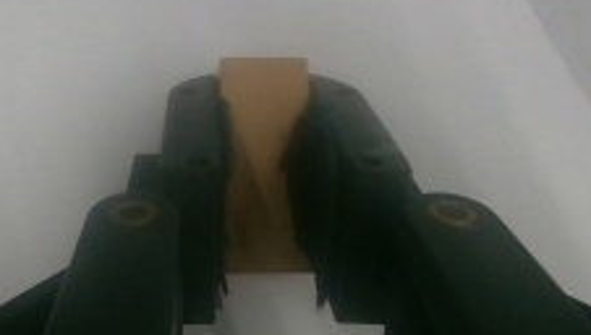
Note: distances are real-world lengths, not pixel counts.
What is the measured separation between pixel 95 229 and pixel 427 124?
8.0 cm

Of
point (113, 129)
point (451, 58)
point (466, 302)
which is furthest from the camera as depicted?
point (451, 58)

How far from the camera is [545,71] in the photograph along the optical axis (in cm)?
13.5

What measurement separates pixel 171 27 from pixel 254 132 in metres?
0.039

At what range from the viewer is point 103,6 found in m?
0.113

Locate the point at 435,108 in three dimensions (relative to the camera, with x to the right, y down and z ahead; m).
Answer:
(0.029, -0.013, 0.127)

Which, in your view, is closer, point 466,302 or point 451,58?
point 466,302

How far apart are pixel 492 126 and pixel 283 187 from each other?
58 millimetres

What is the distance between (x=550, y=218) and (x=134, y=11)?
0.317 ft

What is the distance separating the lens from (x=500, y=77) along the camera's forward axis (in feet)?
0.433

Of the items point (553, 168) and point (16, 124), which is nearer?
point (16, 124)

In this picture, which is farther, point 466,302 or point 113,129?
point 113,129

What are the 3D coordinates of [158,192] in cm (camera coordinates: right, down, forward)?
(-1.8, 0.3, 7.4)

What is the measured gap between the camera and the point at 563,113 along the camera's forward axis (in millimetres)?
134

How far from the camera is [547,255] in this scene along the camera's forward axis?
0.413 feet

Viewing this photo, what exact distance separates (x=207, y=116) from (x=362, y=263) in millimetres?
30

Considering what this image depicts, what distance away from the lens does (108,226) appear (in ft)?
0.219

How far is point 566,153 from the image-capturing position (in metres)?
0.132

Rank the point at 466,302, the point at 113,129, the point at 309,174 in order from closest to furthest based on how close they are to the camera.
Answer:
1. the point at 466,302
2. the point at 309,174
3. the point at 113,129

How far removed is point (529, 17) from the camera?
0.137 metres

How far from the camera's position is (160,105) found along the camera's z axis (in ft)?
0.367

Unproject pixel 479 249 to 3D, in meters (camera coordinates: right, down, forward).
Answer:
(0.020, 0.009, 0.069)

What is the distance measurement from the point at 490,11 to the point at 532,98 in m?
0.022
